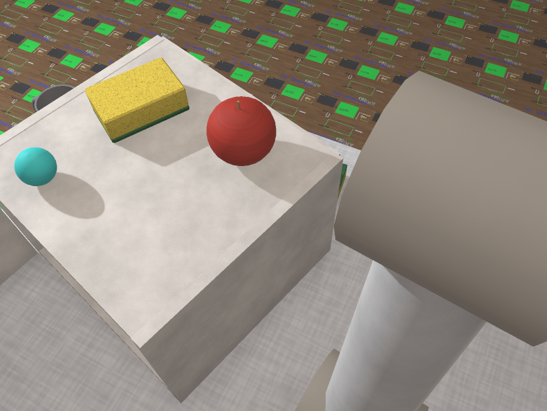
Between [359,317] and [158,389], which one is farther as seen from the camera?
[158,389]

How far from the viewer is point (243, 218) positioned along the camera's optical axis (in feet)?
1.80

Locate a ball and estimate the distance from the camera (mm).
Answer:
(35, 166), 548 mm

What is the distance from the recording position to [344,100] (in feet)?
6.81

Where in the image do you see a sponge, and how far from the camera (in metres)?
(137, 99), 0.599 metres

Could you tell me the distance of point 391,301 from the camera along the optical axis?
0.28 metres

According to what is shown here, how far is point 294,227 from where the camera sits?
0.60 metres

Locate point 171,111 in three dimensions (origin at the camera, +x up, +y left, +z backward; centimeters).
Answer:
(11.4, 12.4, -62.4)

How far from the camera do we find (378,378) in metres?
0.35

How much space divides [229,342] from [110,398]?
6.61 inches

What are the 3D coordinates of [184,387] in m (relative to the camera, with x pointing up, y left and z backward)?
(-0.224, 0.109, -0.631)

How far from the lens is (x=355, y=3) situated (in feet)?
7.94

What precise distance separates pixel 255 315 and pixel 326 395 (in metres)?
0.22

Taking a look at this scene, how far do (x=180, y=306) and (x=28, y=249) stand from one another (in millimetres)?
380

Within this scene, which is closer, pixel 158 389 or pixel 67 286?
pixel 158 389

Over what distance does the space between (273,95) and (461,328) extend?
189.7cm

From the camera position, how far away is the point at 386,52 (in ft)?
7.32

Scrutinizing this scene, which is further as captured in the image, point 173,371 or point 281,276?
point 281,276

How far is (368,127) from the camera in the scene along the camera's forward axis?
1992mm
